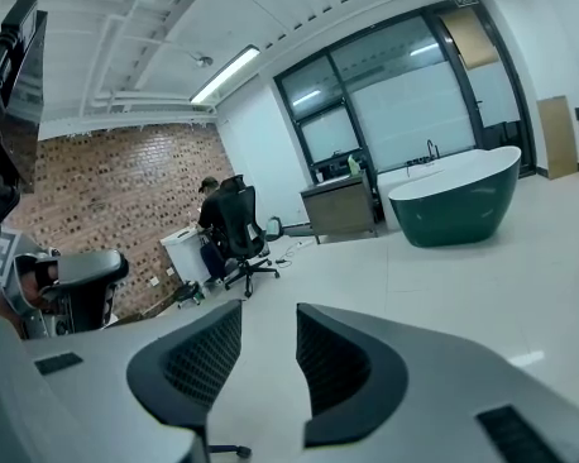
Query: Tell me how far it is between the surface at (347, 84) and the surface at (307, 219).
A. 375 cm
B. 220 cm
Result: B.
Query: Report the depth value at the surface at (367, 89).
A. 222 cm
B. 95 cm
C. 145 cm
D. 62 cm
Result: A.
Query: From this vantage point, how far off is the surface at (213, 72)?
A. 63 cm
B. 141 cm
C. 209 cm
D. 94 cm
Result: C.
Query: Estimate the distance between the camera and the surface at (307, 219).
A. 645 cm
B. 316 cm
Result: B.
Query: How much distance lies between the surface at (243, 144) and the surface at (367, 89), point to point?
A. 219 cm
B. 347 cm
C. 138 cm
D. 87 cm
Result: A.
